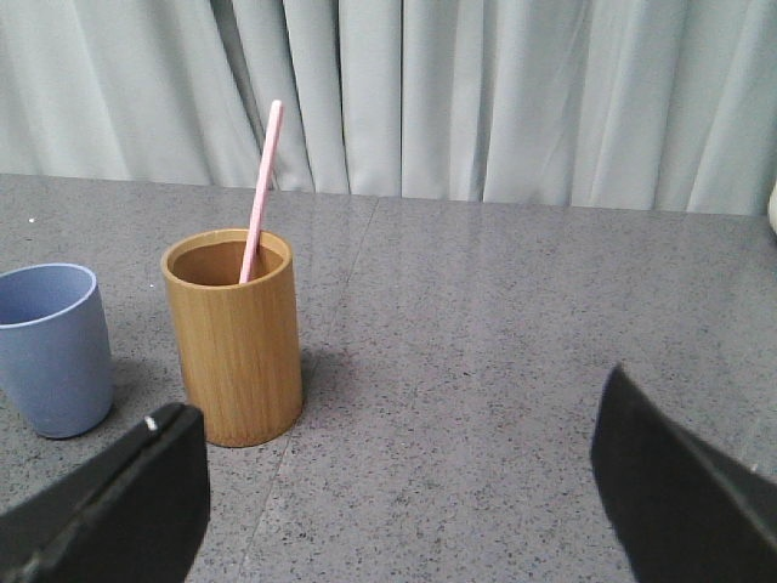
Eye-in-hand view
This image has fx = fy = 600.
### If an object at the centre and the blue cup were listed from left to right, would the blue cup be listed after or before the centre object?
before

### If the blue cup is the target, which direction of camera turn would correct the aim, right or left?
left

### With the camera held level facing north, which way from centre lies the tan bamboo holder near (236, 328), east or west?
west

